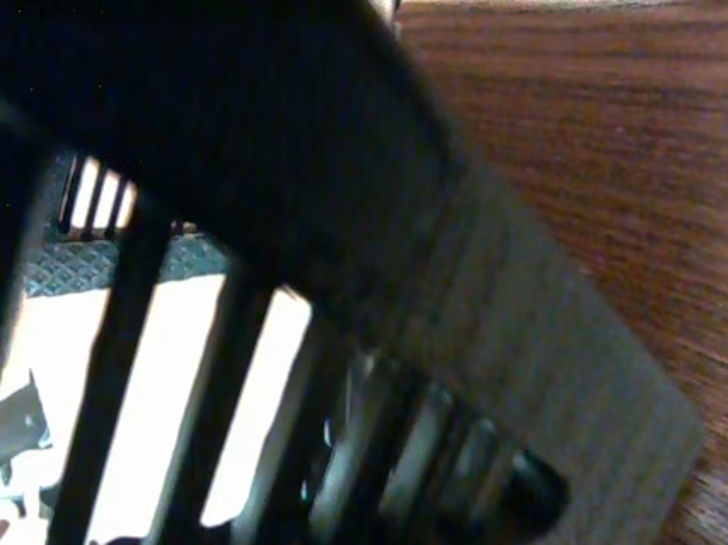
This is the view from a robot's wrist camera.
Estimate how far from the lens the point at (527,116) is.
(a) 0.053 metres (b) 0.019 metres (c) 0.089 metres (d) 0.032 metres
c
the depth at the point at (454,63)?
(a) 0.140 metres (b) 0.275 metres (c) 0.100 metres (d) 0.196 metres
c
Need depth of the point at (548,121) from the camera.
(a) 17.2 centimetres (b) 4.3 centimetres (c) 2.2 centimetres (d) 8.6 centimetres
d
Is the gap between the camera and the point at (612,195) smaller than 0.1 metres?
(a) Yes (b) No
a
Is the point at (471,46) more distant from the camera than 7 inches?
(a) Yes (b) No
b
